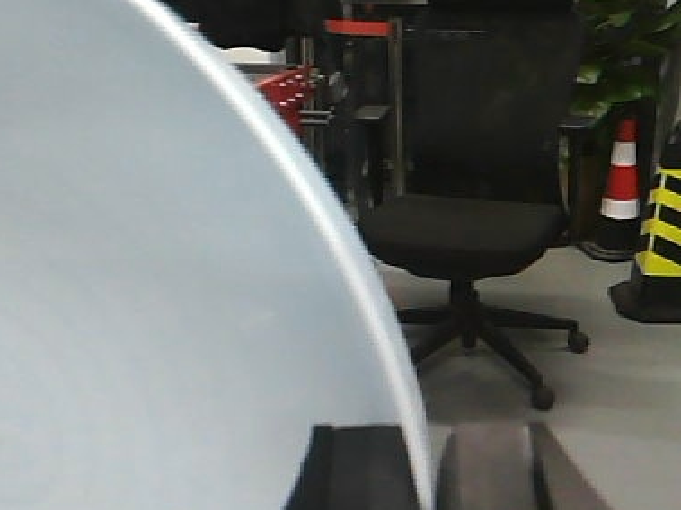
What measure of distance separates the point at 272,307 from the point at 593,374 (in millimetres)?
2396

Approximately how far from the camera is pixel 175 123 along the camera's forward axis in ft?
0.458

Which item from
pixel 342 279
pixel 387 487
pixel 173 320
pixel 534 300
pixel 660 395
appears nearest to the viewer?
pixel 387 487

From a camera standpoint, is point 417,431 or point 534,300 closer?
point 417,431

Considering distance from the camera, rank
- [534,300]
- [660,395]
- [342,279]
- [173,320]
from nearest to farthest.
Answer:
1. [342,279]
2. [173,320]
3. [660,395]
4. [534,300]

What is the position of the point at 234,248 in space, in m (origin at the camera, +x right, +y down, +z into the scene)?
(-0.016, -0.001, 0.149)

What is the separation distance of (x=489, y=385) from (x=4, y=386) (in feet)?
7.510

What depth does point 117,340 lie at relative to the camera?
0.173 m

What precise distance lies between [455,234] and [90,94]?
2069 mm

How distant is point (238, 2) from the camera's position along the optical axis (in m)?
2.664

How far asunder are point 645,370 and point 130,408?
243.0cm

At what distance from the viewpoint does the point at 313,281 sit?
0.134 meters

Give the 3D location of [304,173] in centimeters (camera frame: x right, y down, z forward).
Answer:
(-0.4, -1.1, 12.0)

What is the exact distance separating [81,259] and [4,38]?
41 mm

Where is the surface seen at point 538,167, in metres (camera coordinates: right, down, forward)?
(0.530, -0.234, 2.448)

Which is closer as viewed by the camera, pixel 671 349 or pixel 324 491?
pixel 324 491

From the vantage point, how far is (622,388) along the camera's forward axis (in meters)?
2.349

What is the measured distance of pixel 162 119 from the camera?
0.142 m

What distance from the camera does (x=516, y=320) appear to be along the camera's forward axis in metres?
2.571

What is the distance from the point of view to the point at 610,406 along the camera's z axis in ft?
7.411

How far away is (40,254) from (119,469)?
4.2 cm

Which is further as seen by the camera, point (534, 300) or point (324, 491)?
point (534, 300)

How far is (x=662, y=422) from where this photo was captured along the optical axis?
2175 mm
